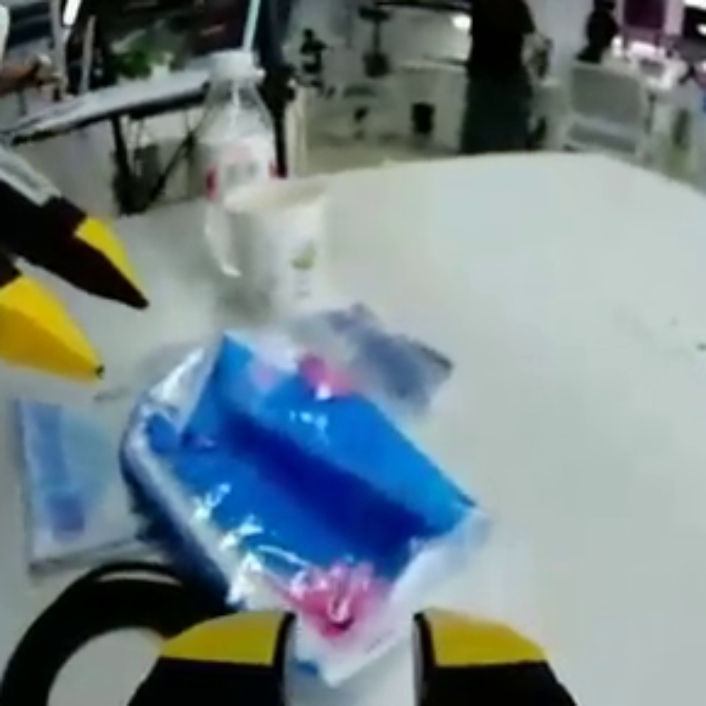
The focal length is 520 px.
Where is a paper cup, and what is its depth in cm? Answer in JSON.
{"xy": [276, 217], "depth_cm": 29.1}
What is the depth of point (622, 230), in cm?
50.6
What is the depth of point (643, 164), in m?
2.205
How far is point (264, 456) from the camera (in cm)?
19.5
